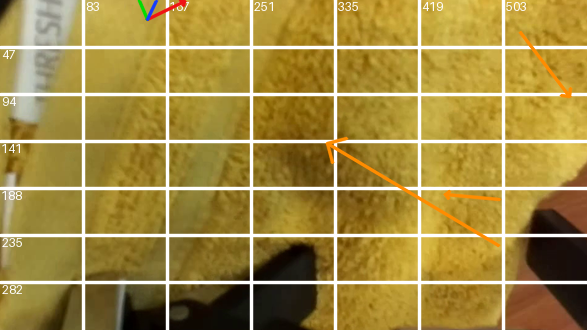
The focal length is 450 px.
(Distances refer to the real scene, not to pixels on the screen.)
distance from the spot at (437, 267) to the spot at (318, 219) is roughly 4 centimeters
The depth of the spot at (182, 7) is 11 centimeters.
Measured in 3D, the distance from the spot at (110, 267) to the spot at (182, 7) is 7 centimeters.
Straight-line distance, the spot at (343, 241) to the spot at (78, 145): 7 centimeters.
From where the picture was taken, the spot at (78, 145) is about 11 centimeters away.
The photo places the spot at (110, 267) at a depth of 12 centimeters.
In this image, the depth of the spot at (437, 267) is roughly 14 centimeters.
